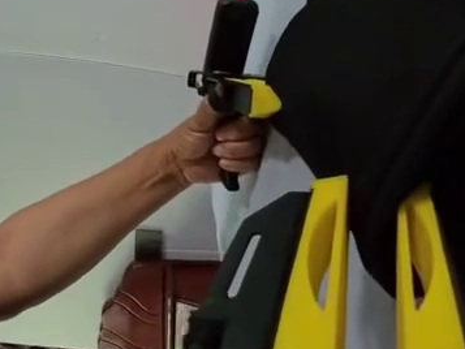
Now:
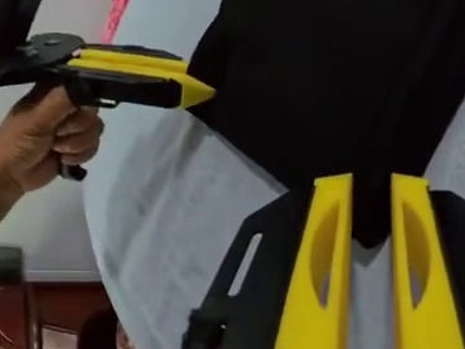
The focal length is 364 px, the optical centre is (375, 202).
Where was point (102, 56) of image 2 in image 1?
moved
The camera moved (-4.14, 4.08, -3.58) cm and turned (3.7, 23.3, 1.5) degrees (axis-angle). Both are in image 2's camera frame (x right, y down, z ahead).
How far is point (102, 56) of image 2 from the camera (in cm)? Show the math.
In image 1: it moved, so can't triangulate
Depth: about 23.9 cm
